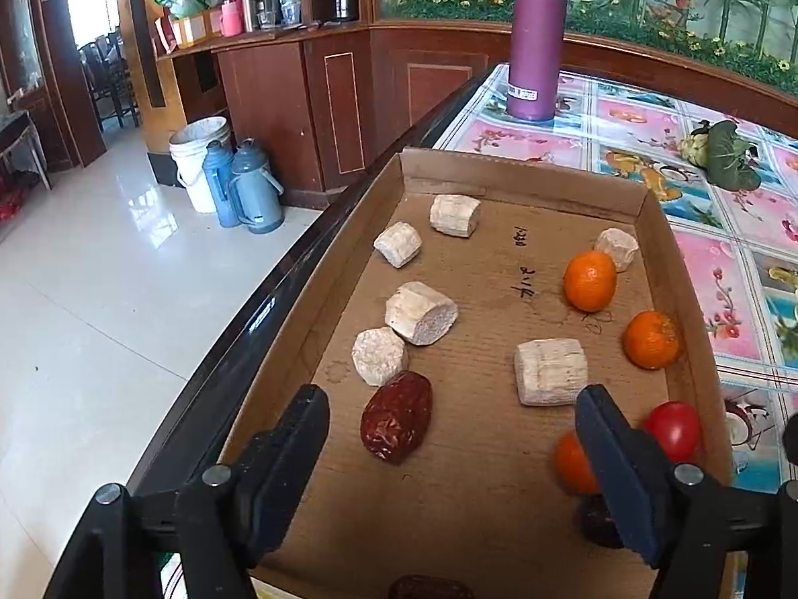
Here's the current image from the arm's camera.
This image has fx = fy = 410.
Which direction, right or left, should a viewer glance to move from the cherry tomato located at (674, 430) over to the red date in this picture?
Left
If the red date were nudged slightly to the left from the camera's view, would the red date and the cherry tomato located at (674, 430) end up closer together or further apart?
Further apart
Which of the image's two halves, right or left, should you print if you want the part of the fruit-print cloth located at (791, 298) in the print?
Right
